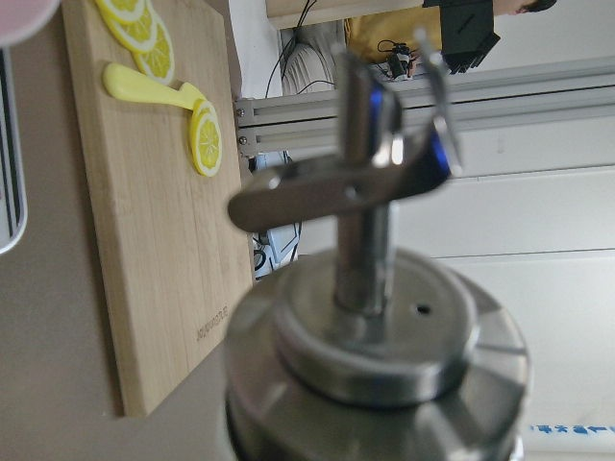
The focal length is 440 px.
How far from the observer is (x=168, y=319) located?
334 mm

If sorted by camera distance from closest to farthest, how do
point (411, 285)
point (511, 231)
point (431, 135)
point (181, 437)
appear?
point (431, 135), point (411, 285), point (181, 437), point (511, 231)

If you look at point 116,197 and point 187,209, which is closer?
point 116,197

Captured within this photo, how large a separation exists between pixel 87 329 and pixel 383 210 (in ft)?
0.74

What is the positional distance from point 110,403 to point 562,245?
2419 mm

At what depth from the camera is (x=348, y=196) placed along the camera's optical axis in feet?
0.39

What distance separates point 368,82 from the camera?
4.32 inches

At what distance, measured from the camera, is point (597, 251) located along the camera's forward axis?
2219mm

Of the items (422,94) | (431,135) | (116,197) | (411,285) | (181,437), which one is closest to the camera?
(431,135)

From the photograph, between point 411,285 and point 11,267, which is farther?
point 11,267

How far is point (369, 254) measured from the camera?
0.12 m

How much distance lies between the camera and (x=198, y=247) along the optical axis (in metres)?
0.39

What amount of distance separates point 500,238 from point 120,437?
2304 mm

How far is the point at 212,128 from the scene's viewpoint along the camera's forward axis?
1.343ft

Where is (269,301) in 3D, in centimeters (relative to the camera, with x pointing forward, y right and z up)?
(15.1, -1.3, -2.5)

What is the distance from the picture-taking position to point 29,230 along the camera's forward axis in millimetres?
232

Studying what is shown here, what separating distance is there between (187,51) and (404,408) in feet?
1.20

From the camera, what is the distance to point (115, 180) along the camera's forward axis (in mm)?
281

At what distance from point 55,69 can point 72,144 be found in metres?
0.04

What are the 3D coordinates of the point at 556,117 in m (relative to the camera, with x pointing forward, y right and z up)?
(0.472, 0.264, 0.119)

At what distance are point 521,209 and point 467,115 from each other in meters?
2.00

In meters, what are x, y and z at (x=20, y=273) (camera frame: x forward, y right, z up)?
(0.225, -0.146, -0.022)

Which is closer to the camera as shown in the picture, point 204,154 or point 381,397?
point 381,397
